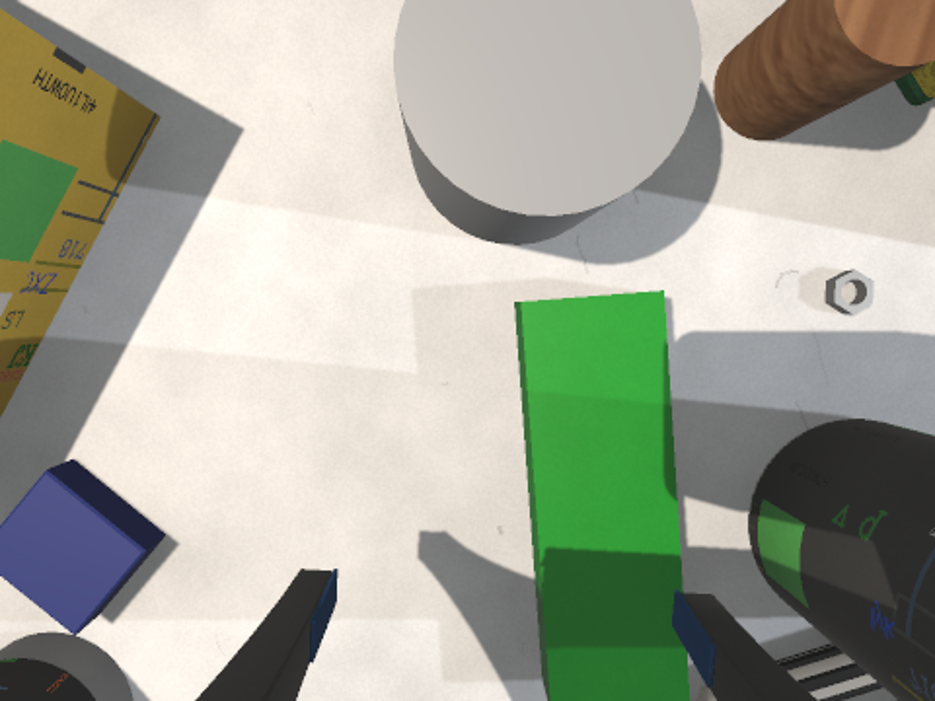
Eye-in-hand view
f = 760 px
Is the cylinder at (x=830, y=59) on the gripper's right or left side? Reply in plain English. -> Easy: right.
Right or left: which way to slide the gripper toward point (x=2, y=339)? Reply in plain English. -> That's left.
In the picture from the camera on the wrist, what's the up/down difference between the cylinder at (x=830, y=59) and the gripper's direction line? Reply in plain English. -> 9.7 cm up.
